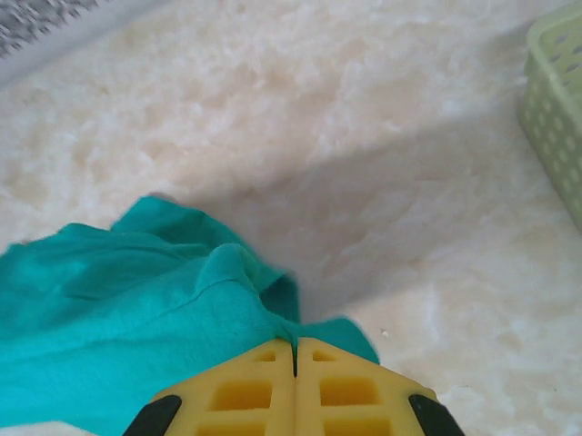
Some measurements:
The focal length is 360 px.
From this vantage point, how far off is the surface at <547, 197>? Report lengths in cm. Roughly 25.5 cm from the viewpoint.
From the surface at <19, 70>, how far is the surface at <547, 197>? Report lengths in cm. Around 75.1 cm, point to point.
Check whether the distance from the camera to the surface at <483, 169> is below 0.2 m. No.
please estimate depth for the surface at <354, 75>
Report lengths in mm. It's roughly 351 mm from the lens.
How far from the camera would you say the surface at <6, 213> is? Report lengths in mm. 485 mm.
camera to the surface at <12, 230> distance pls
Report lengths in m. Estimated at 0.468 m.
